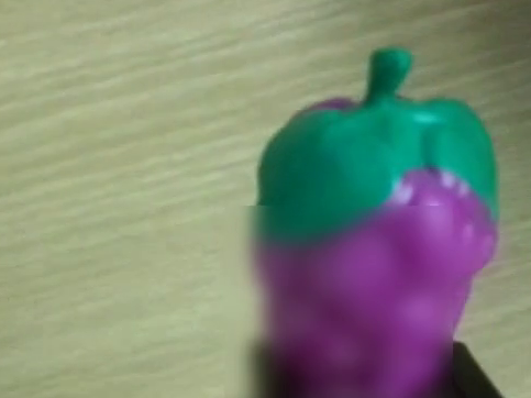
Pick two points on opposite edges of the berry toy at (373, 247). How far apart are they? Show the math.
Actual span: about 4.0 cm
Opposite edges: (258, 197), (470, 290)
Apparent span = sqrt((470 - 258)^2 + (290 - 197)^2) = 232 px
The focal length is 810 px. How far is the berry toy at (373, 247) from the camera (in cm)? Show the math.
Depth = focal length * actual span / apparent span = 810 * 4.0 / 232 = 14.0 cm
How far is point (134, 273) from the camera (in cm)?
27.9
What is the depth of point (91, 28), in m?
0.238
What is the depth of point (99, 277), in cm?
28.0
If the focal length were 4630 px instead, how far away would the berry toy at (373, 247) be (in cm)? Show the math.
Depth = focal length * actual span / apparent span = 4630 * 4.0 / 232 = 79.8 cm
